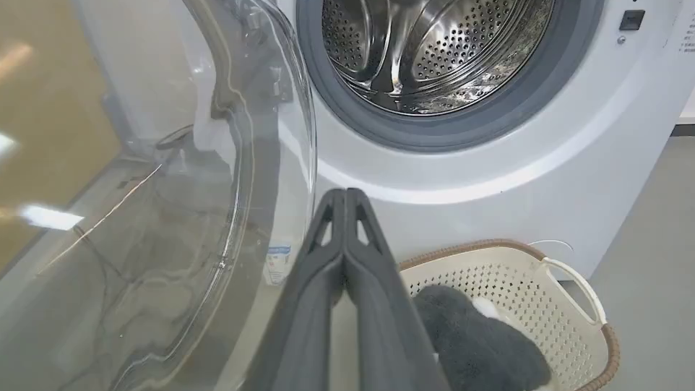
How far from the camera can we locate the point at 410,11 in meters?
0.720

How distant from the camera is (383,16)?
0.726 metres

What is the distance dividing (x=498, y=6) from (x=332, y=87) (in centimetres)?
47.5

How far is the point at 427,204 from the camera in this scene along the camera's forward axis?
535 mm

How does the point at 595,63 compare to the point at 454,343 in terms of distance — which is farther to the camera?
the point at 454,343

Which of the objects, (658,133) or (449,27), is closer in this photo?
(658,133)

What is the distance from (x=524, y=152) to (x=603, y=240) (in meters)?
0.236

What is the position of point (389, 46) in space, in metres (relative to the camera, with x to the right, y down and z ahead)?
(0.091, -0.330, 0.769)

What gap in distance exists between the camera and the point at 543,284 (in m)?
0.546

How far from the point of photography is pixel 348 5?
72.0 cm

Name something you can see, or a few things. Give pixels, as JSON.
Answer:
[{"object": "glass bowl", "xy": [182, 179]}]

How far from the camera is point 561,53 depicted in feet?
1.317

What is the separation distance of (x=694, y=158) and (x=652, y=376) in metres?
0.740

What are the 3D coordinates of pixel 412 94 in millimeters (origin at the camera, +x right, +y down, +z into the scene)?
(153, -241, 832)

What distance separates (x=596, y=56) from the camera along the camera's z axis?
40.0 centimetres

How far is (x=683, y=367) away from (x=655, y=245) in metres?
0.279

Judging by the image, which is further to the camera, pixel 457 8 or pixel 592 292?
pixel 457 8

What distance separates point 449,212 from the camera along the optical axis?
1.784 feet
